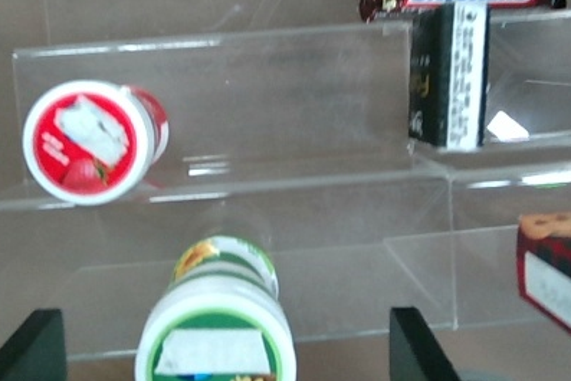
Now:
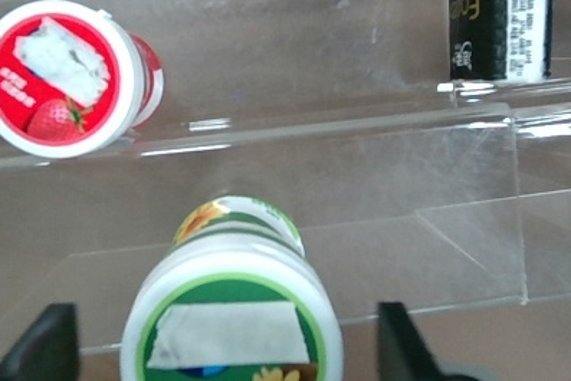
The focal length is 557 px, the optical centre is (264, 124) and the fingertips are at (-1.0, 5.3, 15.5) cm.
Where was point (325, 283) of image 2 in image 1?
[288, 312]
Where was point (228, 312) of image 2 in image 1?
[214, 336]
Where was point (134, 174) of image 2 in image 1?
[144, 213]
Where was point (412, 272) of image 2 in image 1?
[364, 300]
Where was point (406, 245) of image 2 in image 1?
[360, 279]
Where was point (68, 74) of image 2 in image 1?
[96, 140]
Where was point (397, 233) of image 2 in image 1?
[354, 269]
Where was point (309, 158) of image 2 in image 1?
[286, 206]
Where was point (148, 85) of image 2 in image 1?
[157, 139]
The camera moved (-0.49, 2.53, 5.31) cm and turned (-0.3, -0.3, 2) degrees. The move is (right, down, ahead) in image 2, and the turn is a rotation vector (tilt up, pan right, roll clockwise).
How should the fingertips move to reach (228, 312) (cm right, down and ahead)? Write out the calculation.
Match in image 1: (214, 336)
Lens distortion: small, but the shift is too small to rely on once the turn is undone
Estimated depth ~ 13.1 cm
Right of the camera = (x - centre x) * depth / focal length = (228 - 264) * 13.1 / 557 = -0.8 cm
Down from the camera = (y - centre y) * depth / focal length = (312 - 124) * 13.1 / 557 = 4.4 cm
From the fingertips = (right, down, depth) - fingertips = (-0.8, 4.4, 13.1) - (-1.0, 5.3, 15.5) = (0.2, -0.9, -2.4) cm
Would the fingertips close on that exact spot? maybe
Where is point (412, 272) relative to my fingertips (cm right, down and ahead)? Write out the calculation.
Match in image 1: (364, 300)
Lens distortion: small
Corrected for the turn = (364, 300) rotated by (0.3, 0.3, -2) degrees = (373, 293)
Parallax in x = 373 - 412 = -39 px
Pixels from centre = 373 - 264 = 109 px
Depth = (focal length * move right - pixels from centre * move ahead) / parallax = (557 * (-0.49) - 109 * 5.31) / (-39) = (-272.93 - 578.79) / (-39) = -851.72 / (-39) = 21.8 cm
Right of the camera = (x - centre x) * depth / focal length = (412 - 264) * 21.8 / 557 = 5.8 cm
Down from the camera = (y - centre y) * depth / focal length = (272 - 124) * 21.8 / 557 = 5.8 cm
From the fingertips = (right, down, depth) - fingertips = (5.8, 5.8, 21.8) - (-1.0, 5.3, 15.5) = (6.8, 0.5, 6.3) cm
Would the fingertips close on that exact spot? no
